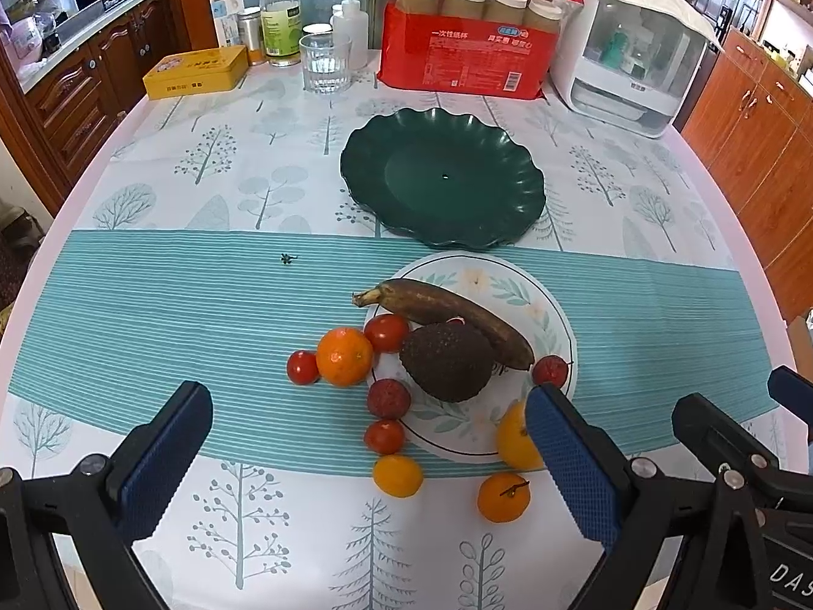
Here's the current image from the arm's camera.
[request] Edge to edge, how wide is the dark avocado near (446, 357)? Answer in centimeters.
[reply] I'd estimate 7.1 cm.
